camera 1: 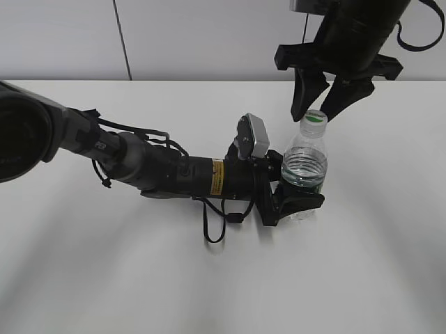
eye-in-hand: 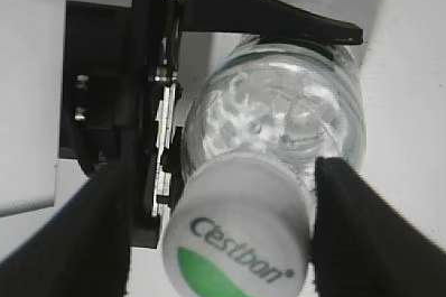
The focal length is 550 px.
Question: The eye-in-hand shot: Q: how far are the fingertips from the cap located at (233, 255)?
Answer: 0.6 inches

